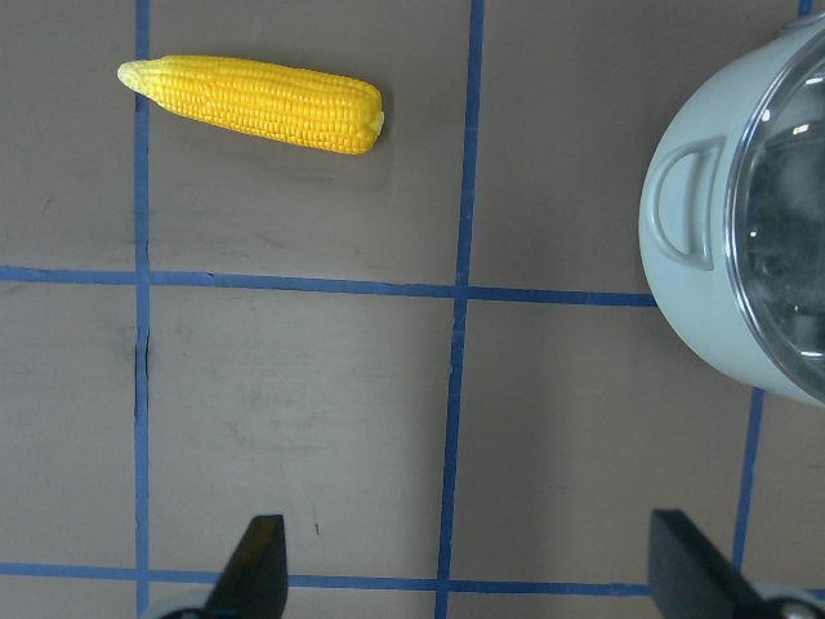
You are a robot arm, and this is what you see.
- Tell me the up/down offset of the lid near 794,289 relative to the end effector's line of sight in the wrist image. [meters]
- 0.046 meters up
- Moving forward 0.2 meters along where it's aimed, does the hand stay short of the lid near 794,289?
- Yes
- The lid near 794,289, left or right of the fingertips, and how much in meters?
- 0.249 meters to the right
